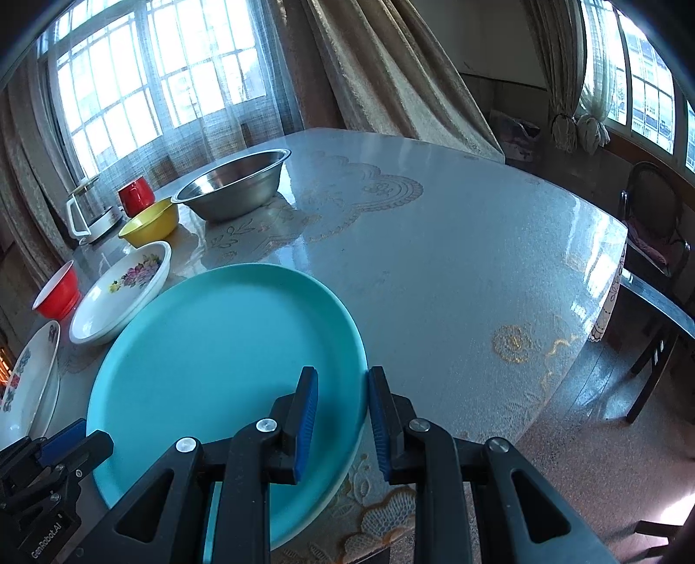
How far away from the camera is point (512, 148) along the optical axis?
56.16 inches

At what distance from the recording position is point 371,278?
0.610 feet

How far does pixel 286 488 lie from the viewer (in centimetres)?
8.7

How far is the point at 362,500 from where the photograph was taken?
0.294ft

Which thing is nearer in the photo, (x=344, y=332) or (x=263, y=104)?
(x=344, y=332)

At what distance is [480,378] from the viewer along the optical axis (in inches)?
4.70

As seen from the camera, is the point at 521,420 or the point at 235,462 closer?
the point at 235,462

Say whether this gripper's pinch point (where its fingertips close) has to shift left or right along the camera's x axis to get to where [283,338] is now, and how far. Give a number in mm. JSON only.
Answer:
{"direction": "left", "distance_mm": 34}

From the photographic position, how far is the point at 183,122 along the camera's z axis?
778mm

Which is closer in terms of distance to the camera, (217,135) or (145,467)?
(145,467)

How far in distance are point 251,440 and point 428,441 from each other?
0.051 metres

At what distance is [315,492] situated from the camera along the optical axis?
81 mm

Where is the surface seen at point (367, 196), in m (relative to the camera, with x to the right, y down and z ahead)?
(0.029, -0.119, 0.284)

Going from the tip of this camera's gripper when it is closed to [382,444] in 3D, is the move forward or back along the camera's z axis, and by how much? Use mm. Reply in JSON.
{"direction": "back", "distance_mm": 56}

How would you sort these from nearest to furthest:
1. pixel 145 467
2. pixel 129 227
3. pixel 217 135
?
pixel 145 467
pixel 129 227
pixel 217 135

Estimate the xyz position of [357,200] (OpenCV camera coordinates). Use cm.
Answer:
(1.7, -11.3, 28.0)

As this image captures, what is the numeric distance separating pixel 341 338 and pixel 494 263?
13.2 centimetres

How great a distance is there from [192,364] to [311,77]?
1.114 metres

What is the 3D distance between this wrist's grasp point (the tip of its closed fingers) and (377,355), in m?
0.023

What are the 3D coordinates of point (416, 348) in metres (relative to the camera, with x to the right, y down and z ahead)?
(0.041, 0.025, 0.140)

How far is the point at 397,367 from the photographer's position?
0.439 ft

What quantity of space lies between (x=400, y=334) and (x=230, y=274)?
12.9 centimetres

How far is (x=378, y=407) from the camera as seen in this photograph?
0.288 feet

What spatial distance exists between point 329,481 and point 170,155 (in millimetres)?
1227

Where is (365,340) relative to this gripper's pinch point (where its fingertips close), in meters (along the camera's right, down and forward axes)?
(0.012, -0.015, 0.020)

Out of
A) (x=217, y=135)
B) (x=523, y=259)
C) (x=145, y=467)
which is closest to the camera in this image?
(x=145, y=467)

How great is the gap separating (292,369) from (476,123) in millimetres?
1501
